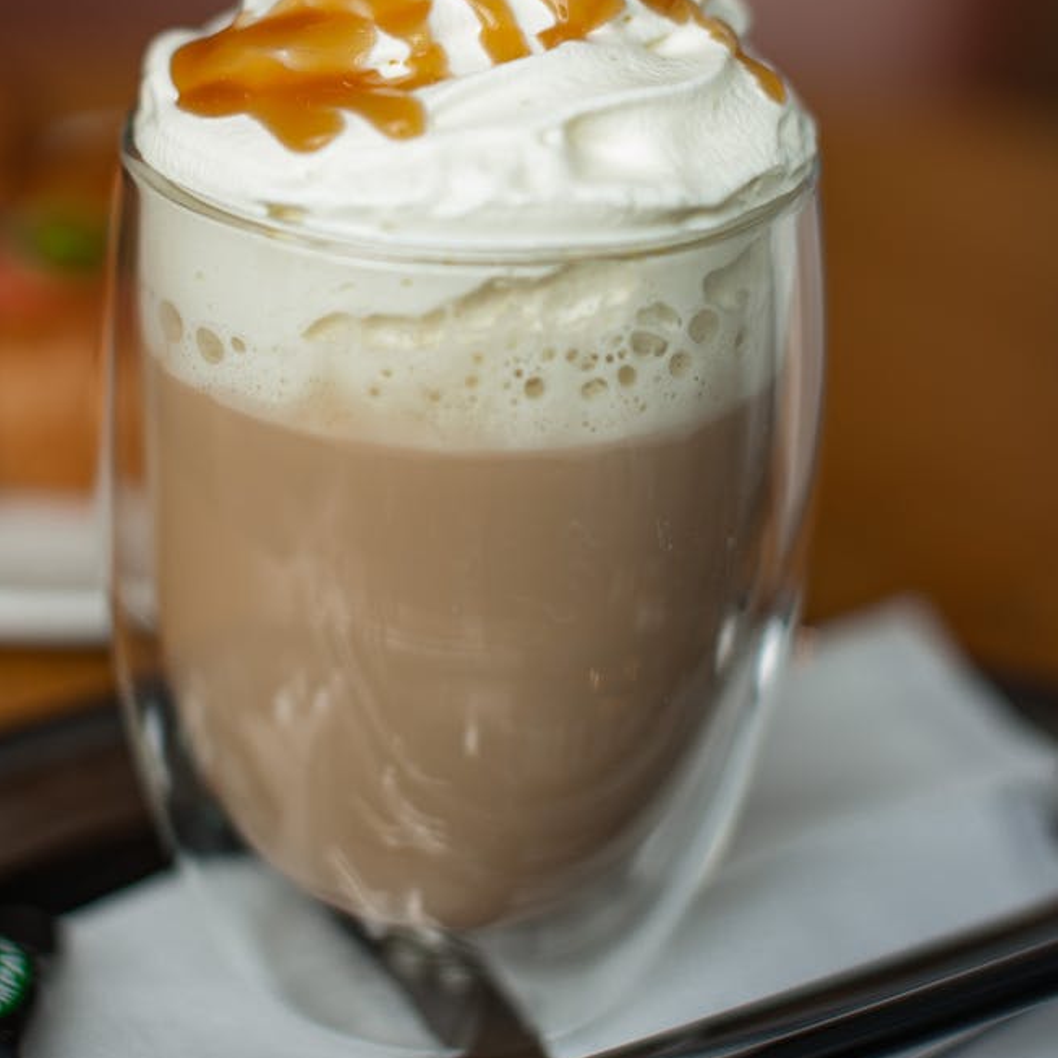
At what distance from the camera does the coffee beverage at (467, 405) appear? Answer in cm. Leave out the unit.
37.1
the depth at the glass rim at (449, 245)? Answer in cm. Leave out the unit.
35.9
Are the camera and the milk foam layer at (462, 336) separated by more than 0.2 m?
Yep
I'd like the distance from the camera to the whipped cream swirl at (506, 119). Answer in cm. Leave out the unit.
36.6
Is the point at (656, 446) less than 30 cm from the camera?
Nope
